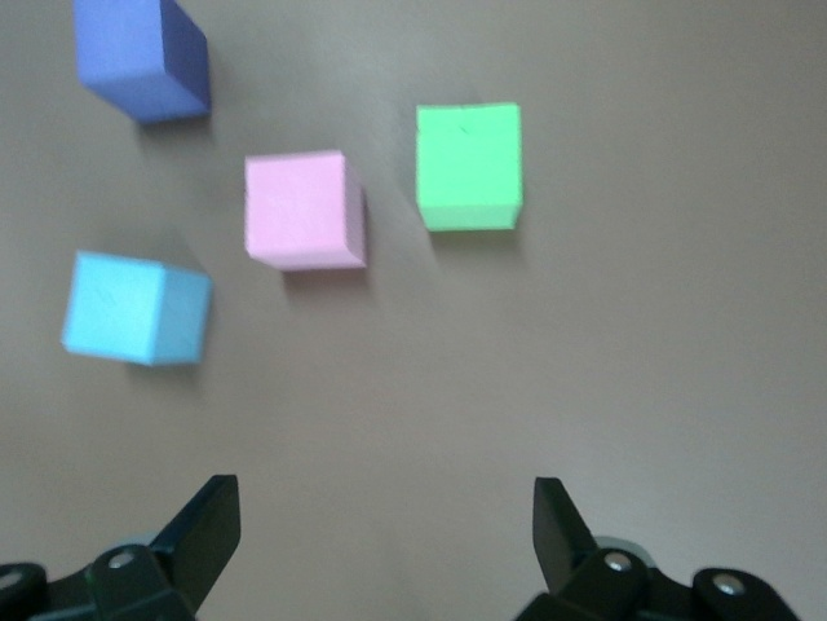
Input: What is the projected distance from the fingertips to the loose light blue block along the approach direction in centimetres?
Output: 15.2 centimeters.
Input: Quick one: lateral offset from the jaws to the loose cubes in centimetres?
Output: Left by 5.7 centimeters.
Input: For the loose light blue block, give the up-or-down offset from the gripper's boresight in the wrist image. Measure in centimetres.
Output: Up by 5.5 centimeters.
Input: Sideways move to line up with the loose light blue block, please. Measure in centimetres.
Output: Left by 16.7 centimeters.
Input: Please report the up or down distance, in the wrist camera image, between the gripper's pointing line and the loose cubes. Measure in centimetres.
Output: Up by 11.2 centimeters.
